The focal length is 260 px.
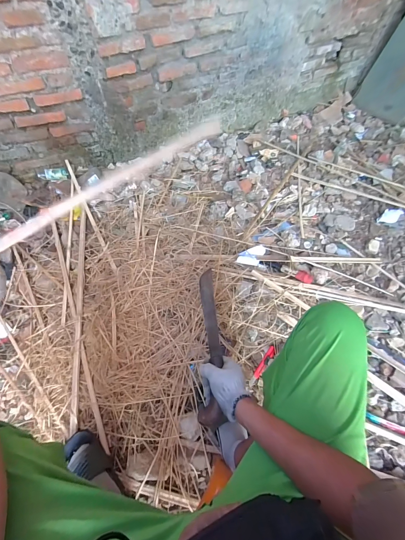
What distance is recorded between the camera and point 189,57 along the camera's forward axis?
4.247ft

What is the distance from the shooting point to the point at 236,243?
1.129 metres

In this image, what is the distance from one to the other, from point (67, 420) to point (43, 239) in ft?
2.439

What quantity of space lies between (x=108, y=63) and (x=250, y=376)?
1.414 metres

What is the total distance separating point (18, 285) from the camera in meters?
1.020

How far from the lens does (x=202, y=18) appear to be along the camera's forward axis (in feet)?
3.922

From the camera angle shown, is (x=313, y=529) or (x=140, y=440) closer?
(x=313, y=529)

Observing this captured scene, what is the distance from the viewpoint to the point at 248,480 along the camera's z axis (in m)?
0.473

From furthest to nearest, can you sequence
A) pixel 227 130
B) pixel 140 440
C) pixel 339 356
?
pixel 227 130
pixel 140 440
pixel 339 356

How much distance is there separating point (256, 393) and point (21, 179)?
1.473 meters

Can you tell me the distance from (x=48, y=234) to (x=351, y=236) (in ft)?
4.459

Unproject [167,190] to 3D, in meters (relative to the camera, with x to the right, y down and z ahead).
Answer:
(-0.185, -0.416, 1.344)

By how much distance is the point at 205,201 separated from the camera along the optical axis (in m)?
1.321

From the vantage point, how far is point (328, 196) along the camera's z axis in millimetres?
1358

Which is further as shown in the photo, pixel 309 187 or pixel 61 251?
pixel 309 187

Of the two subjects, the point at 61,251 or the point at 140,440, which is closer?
the point at 140,440

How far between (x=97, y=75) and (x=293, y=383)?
55.61 inches

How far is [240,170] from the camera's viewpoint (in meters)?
1.484

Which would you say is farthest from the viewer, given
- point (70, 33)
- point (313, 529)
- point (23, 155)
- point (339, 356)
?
point (23, 155)

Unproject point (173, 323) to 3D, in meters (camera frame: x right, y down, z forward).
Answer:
(-0.102, 0.188, 0.910)

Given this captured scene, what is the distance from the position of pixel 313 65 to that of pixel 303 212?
1151 millimetres

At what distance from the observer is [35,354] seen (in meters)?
0.877

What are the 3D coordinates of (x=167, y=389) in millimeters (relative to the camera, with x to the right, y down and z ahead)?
(-108, 373, 801)
